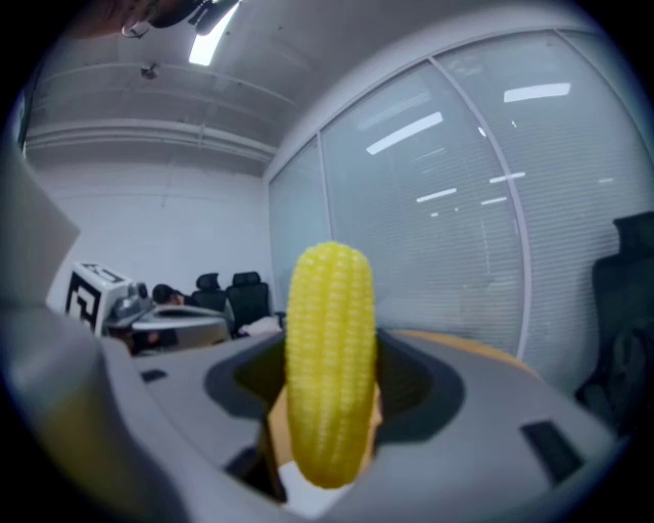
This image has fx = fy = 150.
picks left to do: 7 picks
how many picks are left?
7 picks

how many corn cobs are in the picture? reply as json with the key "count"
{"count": 1}

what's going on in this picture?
a yellow corn cob is held up in front of a gripper in an office-like room with glass partitions and black chairs.

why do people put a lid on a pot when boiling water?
the lid traps heat, so the water boils faster and uses less energy.

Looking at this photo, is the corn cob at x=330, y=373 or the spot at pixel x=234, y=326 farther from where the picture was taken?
the spot at pixel x=234, y=326

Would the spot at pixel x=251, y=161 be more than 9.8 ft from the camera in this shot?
nope

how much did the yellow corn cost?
can't tell from the photo

